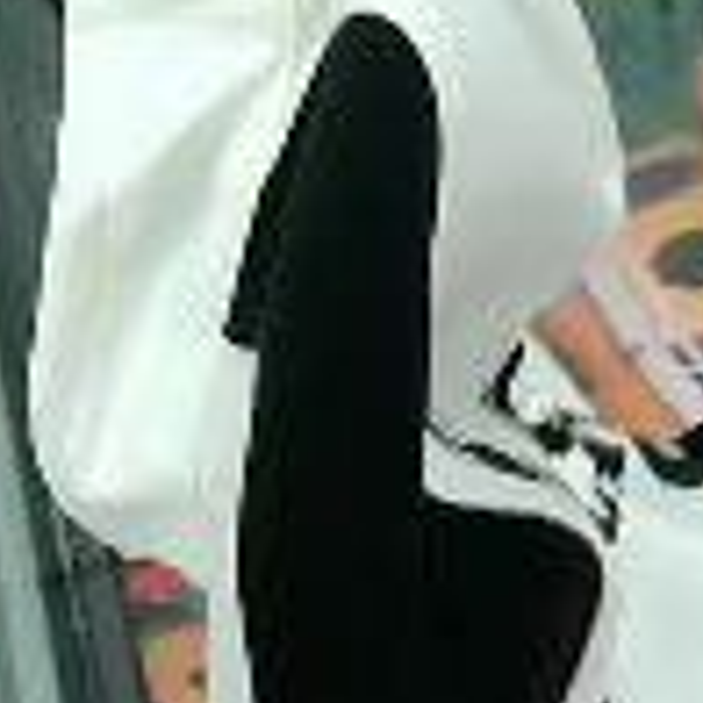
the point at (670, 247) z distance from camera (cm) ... 68.1
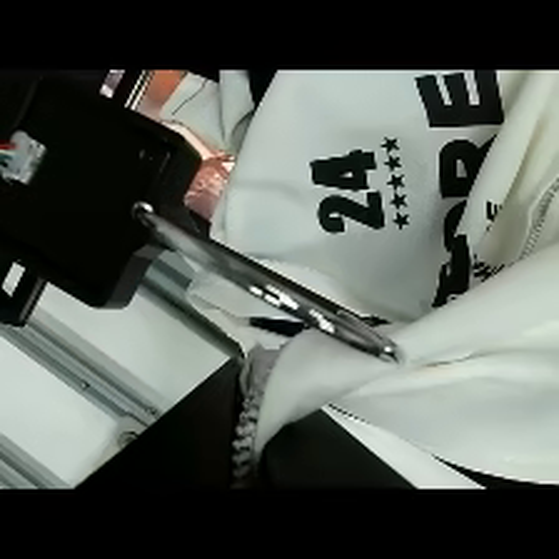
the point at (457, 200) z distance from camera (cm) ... 29.0
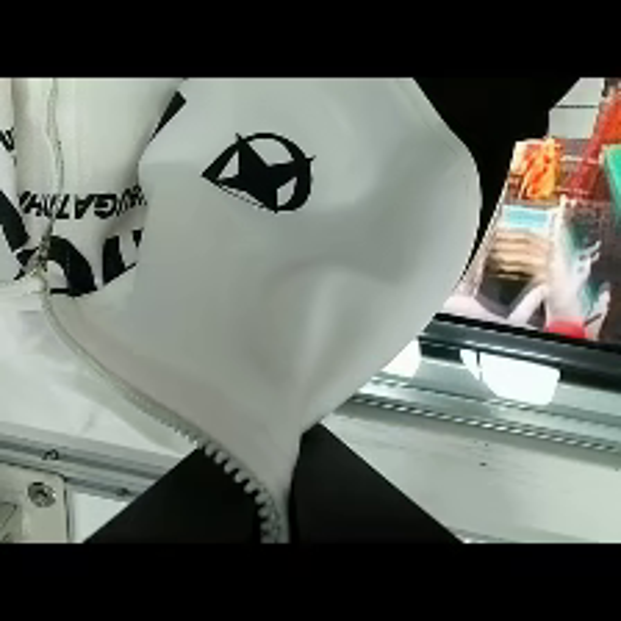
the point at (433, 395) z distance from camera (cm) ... 36.5
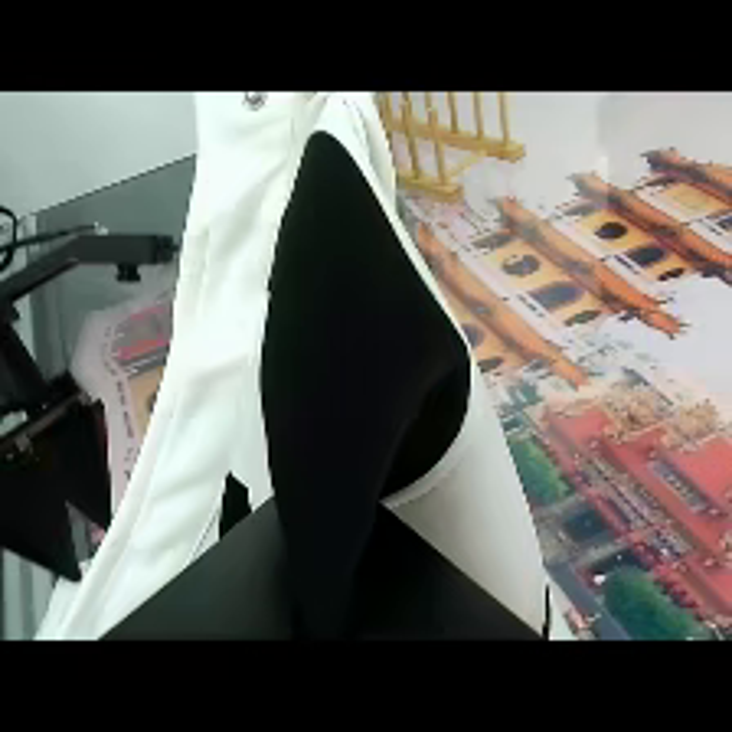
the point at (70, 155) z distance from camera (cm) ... 109.3
